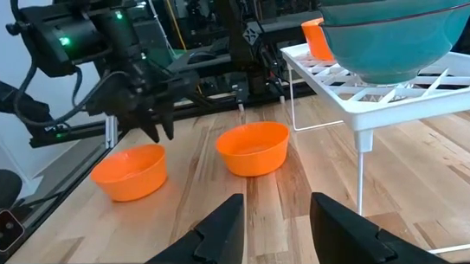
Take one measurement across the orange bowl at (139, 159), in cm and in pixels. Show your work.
Real span ~ 9.8 cm
Edge pixels: (99, 185), (164, 163)
Span in pixels = sqrt((164 - 99)**2 + (185 - 163)**2) = 69 px
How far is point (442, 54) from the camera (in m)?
0.210
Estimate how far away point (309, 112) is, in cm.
62.1
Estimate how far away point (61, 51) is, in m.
0.323
